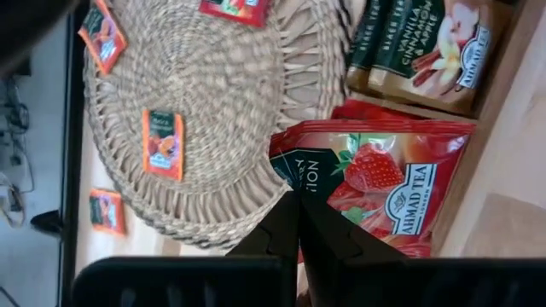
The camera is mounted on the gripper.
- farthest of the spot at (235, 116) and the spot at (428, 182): spot at (235, 116)
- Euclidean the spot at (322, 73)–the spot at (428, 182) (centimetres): 14.6
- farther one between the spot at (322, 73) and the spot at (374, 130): spot at (322, 73)
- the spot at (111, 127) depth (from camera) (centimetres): 37.4
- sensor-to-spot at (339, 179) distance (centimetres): 10.7
